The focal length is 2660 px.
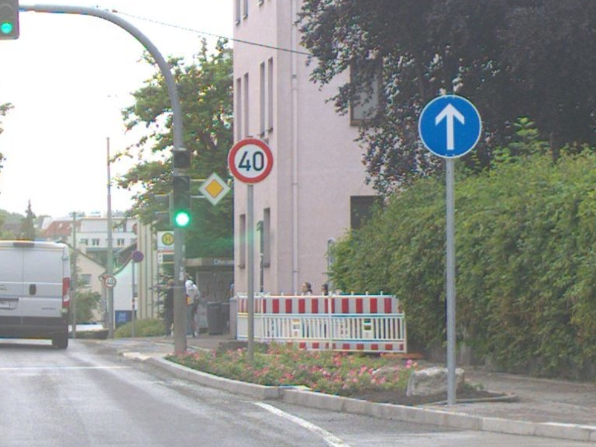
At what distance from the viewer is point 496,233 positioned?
1373 inches

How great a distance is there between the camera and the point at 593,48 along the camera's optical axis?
42.4 metres

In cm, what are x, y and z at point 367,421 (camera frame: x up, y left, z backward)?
(-187, -66, -2537)

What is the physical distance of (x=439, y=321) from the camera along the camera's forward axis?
41.2 meters

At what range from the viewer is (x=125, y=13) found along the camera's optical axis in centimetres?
4536

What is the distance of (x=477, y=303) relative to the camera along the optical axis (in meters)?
37.4

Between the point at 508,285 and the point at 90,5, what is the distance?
1231 centimetres

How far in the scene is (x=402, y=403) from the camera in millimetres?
25977

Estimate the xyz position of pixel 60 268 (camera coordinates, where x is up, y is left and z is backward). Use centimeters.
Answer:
(-91, 491, -5479)

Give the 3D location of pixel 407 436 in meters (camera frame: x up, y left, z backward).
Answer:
(-1.84, -0.95, -23.09)

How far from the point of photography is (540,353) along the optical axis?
113ft

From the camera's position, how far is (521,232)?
33.7m

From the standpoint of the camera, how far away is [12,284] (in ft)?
179
